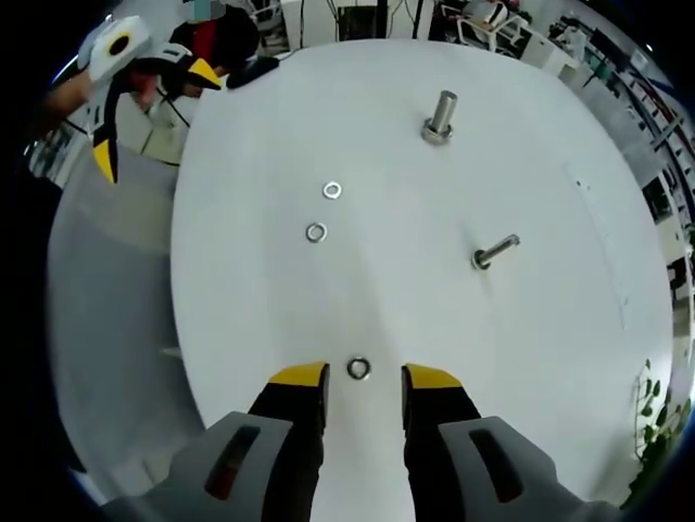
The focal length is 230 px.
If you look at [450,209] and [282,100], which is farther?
[282,100]

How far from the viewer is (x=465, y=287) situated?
186 mm

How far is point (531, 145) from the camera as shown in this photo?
24.0 centimetres

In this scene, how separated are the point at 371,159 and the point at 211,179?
0.190 meters

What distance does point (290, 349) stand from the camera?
17.5 centimetres

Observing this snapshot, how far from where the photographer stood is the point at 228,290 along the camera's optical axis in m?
0.188

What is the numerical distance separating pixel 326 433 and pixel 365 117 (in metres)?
0.335

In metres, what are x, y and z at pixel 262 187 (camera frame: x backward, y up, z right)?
(-0.216, 0.081, -0.097)

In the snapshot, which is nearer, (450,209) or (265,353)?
(265,353)

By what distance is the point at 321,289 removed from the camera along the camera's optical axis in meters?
0.188

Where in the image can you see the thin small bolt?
(493, 251)

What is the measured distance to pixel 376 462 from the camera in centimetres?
14.6

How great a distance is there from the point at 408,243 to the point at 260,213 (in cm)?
14.4

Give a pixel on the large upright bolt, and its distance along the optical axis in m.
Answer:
(439, 117), 0.196 m

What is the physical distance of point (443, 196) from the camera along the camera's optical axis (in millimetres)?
210

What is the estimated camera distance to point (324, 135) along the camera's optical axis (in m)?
0.234

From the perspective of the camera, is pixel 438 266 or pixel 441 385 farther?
pixel 438 266

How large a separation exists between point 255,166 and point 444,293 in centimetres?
23.4

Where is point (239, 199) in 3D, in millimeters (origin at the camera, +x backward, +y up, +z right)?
(-213, 70, -122)
